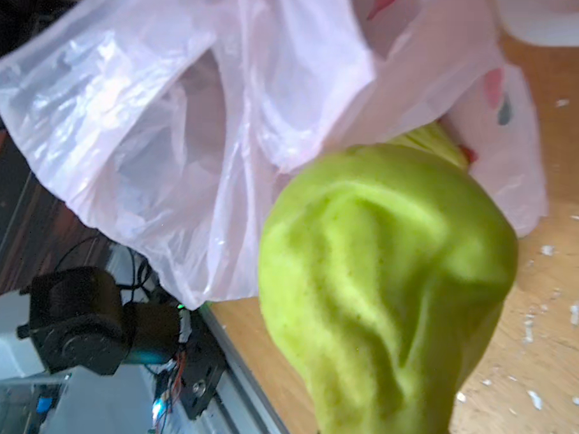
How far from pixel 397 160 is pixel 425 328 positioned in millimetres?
35

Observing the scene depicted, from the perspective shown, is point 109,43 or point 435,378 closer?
point 435,378

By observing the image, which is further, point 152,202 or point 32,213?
point 32,213

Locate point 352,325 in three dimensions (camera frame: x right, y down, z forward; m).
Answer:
(0.013, 0.019, 0.082)

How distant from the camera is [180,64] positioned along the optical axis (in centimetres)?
16.7

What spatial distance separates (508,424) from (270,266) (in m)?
0.217

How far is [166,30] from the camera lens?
168 millimetres

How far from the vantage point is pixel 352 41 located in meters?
0.141

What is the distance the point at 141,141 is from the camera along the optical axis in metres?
0.196

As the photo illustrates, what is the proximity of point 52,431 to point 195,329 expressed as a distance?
444 mm

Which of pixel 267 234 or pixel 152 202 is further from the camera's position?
pixel 152 202

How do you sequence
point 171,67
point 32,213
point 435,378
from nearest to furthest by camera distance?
point 435,378
point 171,67
point 32,213

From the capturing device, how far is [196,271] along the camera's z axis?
0.740ft

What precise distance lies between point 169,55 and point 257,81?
0.033 meters

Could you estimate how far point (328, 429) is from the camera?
7.9cm

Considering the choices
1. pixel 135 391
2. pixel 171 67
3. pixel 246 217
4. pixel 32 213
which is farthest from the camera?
pixel 32 213

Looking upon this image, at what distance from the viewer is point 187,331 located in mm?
535

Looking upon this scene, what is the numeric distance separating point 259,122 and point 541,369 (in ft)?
0.665

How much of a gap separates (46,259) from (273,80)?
72.7 centimetres

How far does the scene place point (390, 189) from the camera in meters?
0.088

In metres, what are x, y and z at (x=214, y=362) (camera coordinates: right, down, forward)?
(-0.071, 0.141, 0.480)

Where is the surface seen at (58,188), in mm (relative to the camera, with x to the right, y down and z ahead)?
(-90, -12, 196)

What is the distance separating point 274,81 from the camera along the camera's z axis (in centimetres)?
16.2
